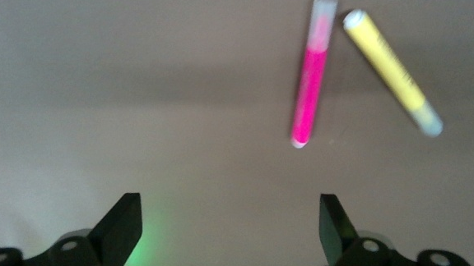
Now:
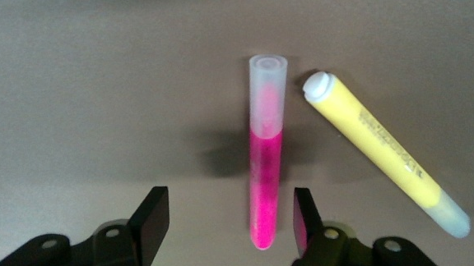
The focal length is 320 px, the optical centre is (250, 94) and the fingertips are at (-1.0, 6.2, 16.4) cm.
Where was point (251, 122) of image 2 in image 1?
[308, 41]
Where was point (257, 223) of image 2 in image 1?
[300, 121]
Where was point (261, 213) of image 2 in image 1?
[304, 113]
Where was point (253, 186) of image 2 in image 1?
[302, 91]
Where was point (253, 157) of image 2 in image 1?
[306, 67]
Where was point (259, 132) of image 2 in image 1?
[313, 48]
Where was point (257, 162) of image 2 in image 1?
[308, 72]
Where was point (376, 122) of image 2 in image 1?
[387, 44]
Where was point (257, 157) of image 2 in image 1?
[309, 67]
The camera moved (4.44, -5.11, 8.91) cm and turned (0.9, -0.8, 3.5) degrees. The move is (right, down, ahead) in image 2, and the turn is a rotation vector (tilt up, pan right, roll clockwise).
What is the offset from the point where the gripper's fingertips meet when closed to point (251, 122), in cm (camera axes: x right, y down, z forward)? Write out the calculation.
In image 1: (308, 41)
Lens distortion: small
Without the rotation = (308, 41) rotated by (-0.9, 0.8, -3.5) degrees = (309, 42)
Parallax in y = 42 - 122 = -80 px
Pixels from centre = 42 - 94 = -52 px
Depth = (focal length * move down - pixels from centre * move ahead) / parallax = (320 * (-5.11) - (-52) * 8.91) / (-80) = (-1635.2 - (-463.32)) / (-80) = -1171.88 / (-80) = 14.6 cm
Right of the camera = (x - centre x) * depth / focal length = (251 - 250) * 14.6 / 320 = 0.0 cm
Down from the camera = (y - centre y) * depth / focal length = (122 - 94) * 14.6 / 320 = 1.3 cm
From the fingertips = (right, down, depth) - fingertips = (0.0, 1.3, 14.6) - (-1.0, 6.2, 16.4) = (1.0, -4.9, -1.8) cm
Would the fingertips close on that exact spot? no
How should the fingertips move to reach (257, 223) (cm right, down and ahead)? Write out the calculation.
In image 1: (300, 121)
Lens distortion: small
Without the rotation = (300, 121) rotated by (-0.9, 0.8, -3.5) degrees = (306, 123)
Parallax in y = 123 - 223 = -100 px
Pixels from centre = 123 - 94 = 29 px
Depth = (focal length * move down - pixels from centre * move ahead) / parallax = (320 * (-5.11) - 29 * 8.91) / (-100) = (-1635.2 - 258.39) / (-100) = -1893.59 / (-100) = 18.9 cm
Right of the camera = (x - centre x) * depth / focal length = (257 - 250) * 18.9 / 320 = 0.4 cm
Down from the camera = (y - centre y) * depth / focal length = (223 - 94) * 18.9 / 320 = 7.6 cm
From the fingertips = (right, down, depth) - fingertips = (0.4, 7.6, 18.9) - (-1.0, 6.2, 16.4) = (1.4, 1.4, 2.5) cm
Would the fingertips close on that exact spot? no
